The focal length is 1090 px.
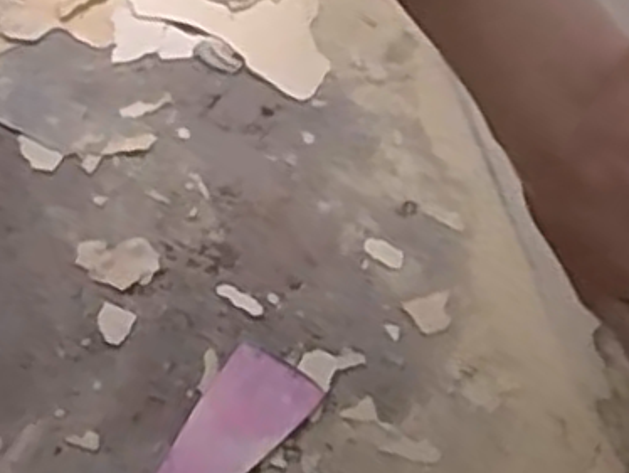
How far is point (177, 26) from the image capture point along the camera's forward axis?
667 millimetres

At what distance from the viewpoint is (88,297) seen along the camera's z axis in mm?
564

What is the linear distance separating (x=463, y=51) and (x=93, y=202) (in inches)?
11.17

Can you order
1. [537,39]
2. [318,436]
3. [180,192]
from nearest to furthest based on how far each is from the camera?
[537,39] < [318,436] < [180,192]

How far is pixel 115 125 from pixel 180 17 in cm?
9.2

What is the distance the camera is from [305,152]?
631 millimetres

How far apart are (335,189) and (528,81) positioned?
0.26 metres

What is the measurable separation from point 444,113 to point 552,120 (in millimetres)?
289

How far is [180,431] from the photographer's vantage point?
534 mm

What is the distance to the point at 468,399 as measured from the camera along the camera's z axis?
0.57 metres

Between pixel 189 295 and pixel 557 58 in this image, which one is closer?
pixel 557 58

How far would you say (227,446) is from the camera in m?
0.53

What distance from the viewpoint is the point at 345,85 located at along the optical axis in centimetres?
66.1

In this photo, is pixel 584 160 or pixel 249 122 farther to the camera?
pixel 249 122

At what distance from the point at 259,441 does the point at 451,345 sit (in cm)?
11.5

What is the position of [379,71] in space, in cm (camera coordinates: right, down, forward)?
(3.7, -9.9, 66.9)

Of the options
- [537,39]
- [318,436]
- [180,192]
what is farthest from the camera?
[180,192]

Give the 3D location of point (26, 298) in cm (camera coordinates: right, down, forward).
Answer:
(-15.1, 3.3, 55.9)

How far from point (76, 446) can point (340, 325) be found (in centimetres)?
15.1

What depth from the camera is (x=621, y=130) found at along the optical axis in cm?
36.6

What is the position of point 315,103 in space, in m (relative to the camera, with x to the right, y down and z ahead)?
(0.000, -0.078, 0.650)

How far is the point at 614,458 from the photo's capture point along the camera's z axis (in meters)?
0.55

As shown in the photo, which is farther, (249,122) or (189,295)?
(249,122)
